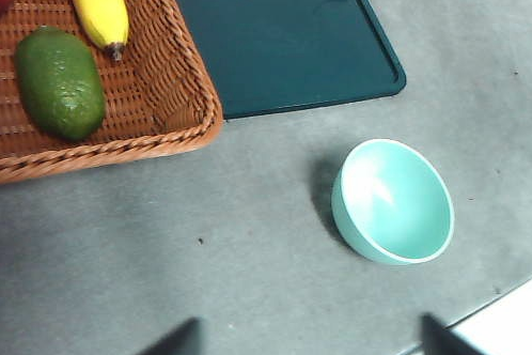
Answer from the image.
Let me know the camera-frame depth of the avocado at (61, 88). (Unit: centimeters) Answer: 32cm
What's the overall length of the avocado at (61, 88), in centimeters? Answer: 8cm
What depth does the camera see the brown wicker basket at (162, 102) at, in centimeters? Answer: 40cm
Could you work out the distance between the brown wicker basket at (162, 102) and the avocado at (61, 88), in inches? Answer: 3in
